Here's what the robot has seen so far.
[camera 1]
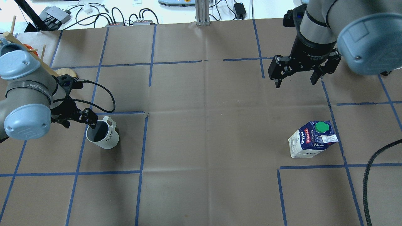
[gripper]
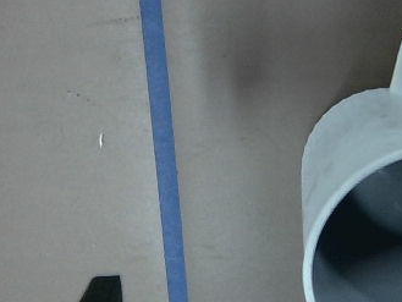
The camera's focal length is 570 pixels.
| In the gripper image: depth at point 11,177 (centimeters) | 28.4 |
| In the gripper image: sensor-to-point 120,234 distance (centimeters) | 28.7 |
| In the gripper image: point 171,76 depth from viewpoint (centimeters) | 25.7 |
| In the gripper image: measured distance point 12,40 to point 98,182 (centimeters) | 7.7 |
